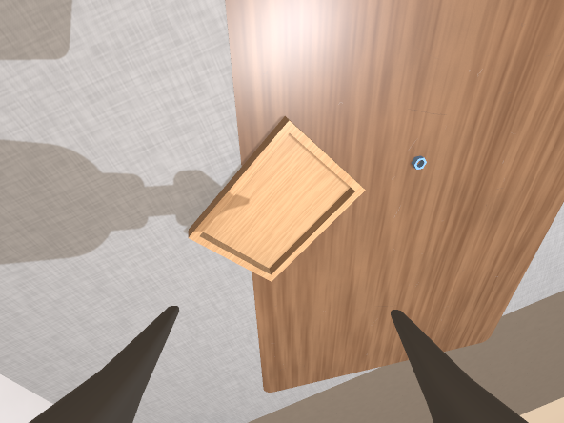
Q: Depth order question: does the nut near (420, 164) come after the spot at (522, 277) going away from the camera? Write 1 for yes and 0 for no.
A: 0
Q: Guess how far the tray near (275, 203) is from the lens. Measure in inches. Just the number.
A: 9.8
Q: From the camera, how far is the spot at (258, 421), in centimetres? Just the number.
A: 230.5
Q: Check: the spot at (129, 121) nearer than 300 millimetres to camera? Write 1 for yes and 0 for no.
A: 1
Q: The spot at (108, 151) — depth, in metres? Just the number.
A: 0.202
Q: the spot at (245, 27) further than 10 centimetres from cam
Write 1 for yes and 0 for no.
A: 1
